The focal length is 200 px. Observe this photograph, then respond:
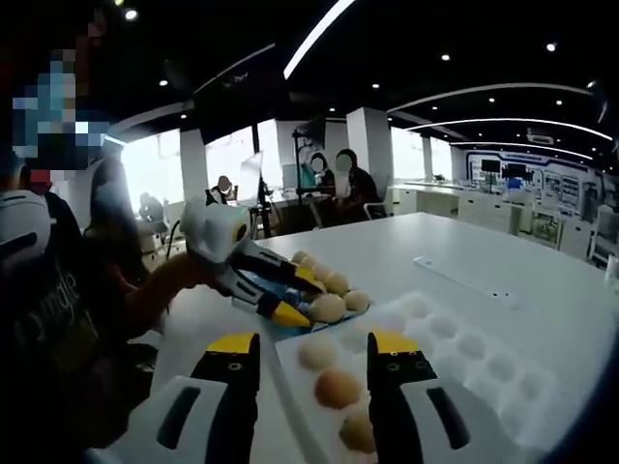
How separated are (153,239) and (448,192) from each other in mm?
5305

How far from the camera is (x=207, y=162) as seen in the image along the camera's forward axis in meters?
4.000

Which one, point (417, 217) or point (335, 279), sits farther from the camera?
point (417, 217)

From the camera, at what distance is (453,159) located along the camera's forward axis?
5404 mm

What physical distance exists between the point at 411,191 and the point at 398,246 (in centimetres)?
288.9

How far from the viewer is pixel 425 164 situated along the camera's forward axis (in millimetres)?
5499

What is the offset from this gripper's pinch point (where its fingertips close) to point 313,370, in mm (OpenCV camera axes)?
(-10, 78, 50)

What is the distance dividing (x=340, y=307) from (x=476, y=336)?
0.637ft

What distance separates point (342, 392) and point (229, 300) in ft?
1.025

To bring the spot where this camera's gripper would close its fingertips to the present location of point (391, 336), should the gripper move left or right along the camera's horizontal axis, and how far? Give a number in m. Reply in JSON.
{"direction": "right", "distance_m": 0.031}

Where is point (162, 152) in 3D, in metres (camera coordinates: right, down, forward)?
(-3.471, -2.019, 3.435)

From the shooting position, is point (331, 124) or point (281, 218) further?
point (331, 124)

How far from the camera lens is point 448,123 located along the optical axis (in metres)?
3.996

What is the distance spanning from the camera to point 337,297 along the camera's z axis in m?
0.277

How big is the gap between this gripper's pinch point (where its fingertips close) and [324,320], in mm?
143

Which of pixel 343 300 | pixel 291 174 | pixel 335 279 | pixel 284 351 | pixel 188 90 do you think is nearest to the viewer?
pixel 284 351

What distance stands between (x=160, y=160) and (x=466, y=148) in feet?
30.644

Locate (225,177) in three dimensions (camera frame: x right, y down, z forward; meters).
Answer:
(-1.600, -1.151, 3.400)

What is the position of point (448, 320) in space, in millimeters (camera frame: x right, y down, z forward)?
(185, 110, 219)

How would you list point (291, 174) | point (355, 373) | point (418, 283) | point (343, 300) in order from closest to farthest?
point (355, 373), point (343, 300), point (418, 283), point (291, 174)

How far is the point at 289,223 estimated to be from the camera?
2.553 metres

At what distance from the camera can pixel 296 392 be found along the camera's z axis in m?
0.157

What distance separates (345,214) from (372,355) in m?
2.265

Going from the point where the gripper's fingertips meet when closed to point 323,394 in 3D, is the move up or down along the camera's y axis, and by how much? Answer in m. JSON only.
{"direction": "down", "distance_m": 0.083}

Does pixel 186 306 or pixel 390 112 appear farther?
pixel 390 112

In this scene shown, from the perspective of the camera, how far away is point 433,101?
3.218m

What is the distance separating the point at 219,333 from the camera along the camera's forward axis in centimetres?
28.3
